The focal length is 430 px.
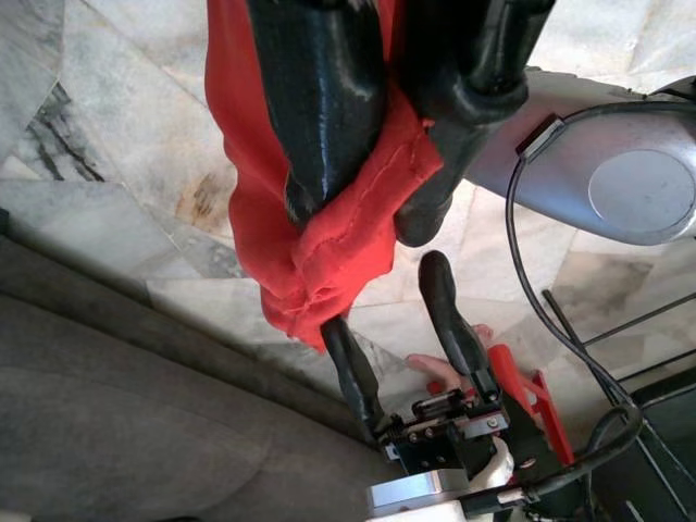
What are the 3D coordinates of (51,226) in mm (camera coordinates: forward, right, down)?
(948, -667, -72)

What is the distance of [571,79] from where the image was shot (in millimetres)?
290

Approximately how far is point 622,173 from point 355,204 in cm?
24.1

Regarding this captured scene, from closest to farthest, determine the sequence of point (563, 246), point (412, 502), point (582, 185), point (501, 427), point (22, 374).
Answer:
1. point (412, 502)
2. point (501, 427)
3. point (582, 185)
4. point (22, 374)
5. point (563, 246)

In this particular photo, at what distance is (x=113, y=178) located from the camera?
35.22 inches

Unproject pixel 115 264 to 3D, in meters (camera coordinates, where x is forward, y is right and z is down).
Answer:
(1.039, -0.573, 0.014)

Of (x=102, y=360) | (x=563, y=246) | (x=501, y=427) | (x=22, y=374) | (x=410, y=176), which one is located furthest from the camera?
(x=563, y=246)

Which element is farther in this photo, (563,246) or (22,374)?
(563,246)

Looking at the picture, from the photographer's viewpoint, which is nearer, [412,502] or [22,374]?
[412,502]

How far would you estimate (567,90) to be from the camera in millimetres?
277

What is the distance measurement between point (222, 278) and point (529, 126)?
96.0 cm

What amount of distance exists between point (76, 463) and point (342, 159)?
1004 millimetres

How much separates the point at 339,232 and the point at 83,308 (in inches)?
39.58

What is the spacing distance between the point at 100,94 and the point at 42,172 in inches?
8.84

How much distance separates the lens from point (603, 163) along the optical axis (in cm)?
24.9

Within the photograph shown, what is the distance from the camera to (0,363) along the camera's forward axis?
0.702 metres

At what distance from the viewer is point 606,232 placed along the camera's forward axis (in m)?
0.265

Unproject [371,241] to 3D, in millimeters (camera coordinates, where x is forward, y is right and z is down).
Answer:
(68, 3, -3)

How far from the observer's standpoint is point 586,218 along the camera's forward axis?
26.9 cm

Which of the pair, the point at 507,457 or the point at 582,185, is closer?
the point at 507,457

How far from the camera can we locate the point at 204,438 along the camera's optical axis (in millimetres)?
941

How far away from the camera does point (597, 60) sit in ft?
2.717

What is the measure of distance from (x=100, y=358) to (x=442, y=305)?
831 mm
